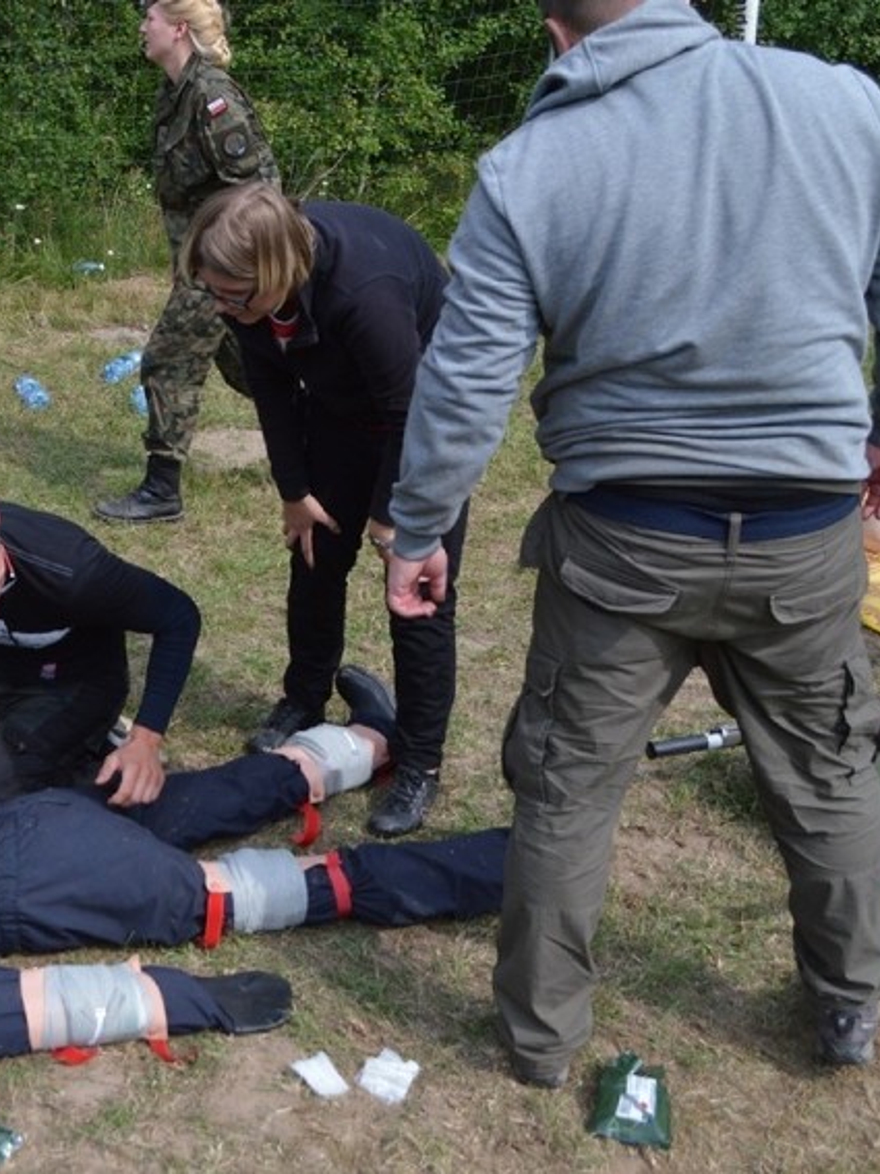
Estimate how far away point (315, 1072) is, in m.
3.025
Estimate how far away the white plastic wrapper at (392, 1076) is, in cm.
302.0
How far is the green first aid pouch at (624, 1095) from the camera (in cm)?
288.2
